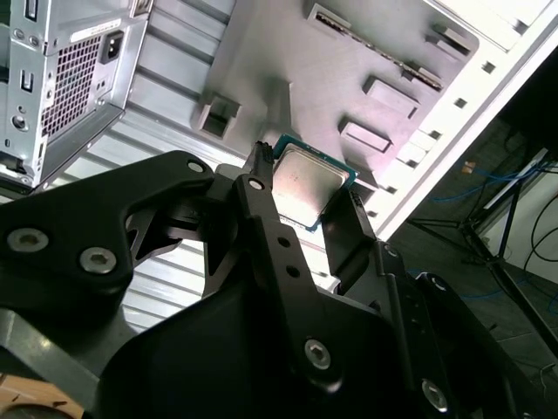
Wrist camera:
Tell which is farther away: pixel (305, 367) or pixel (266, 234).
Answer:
Pixel (266, 234).
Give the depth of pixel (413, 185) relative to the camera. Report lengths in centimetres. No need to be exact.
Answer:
About 42 cm.
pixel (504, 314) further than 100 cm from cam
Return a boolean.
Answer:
True
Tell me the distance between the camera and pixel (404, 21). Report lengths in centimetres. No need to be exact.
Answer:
About 31 cm.
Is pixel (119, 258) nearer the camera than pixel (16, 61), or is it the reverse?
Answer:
Pixel (119, 258).
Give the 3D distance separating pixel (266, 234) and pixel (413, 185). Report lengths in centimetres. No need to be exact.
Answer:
About 37 cm.
